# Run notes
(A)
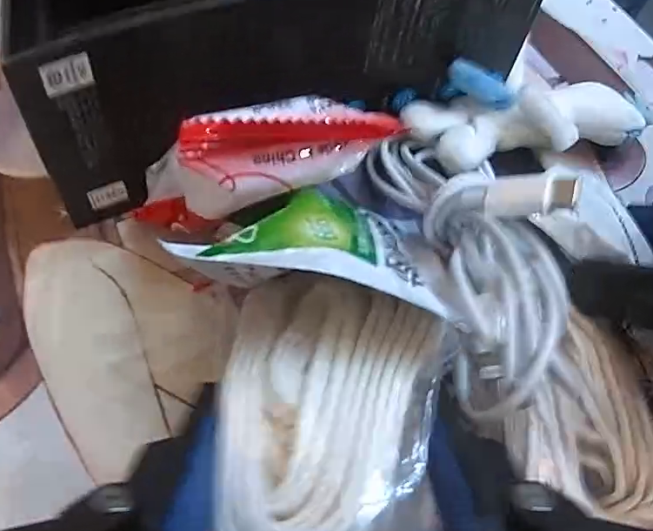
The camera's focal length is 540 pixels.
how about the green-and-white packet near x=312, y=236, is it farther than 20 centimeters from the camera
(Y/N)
N
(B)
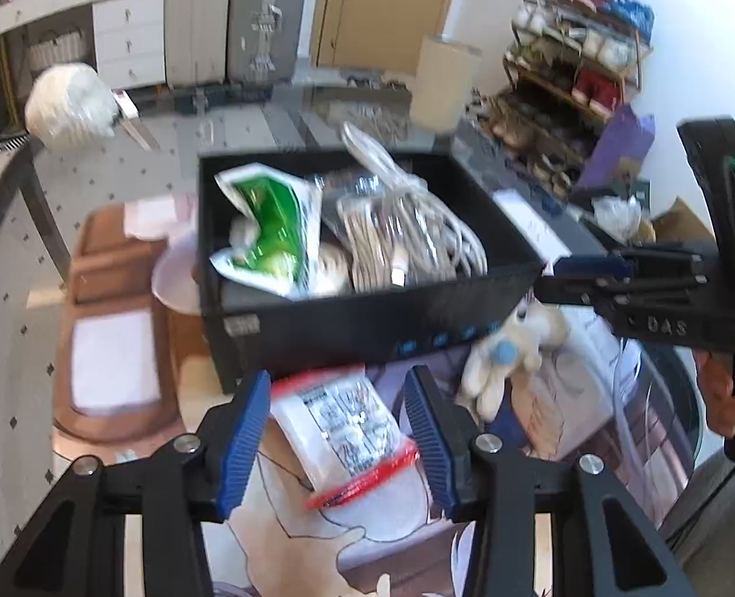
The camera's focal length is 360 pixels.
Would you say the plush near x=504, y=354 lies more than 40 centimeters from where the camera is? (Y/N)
N
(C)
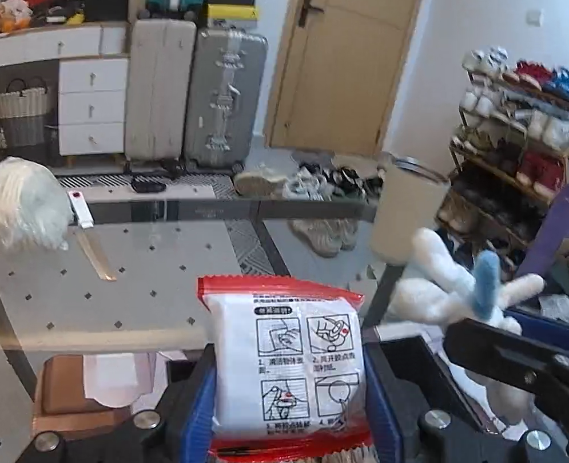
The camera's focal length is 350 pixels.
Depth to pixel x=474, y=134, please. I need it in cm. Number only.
154.2
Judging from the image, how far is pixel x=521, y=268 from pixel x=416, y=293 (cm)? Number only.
146.4
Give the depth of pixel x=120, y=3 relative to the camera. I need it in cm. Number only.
124.0
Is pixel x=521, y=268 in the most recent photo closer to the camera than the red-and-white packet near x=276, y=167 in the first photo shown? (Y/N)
N
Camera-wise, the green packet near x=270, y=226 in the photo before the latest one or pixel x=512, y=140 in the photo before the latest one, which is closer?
green packet near x=270, y=226 in the photo before the latest one
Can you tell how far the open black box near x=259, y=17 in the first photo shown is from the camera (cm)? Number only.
12.6
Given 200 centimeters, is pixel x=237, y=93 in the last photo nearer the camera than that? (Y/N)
Y
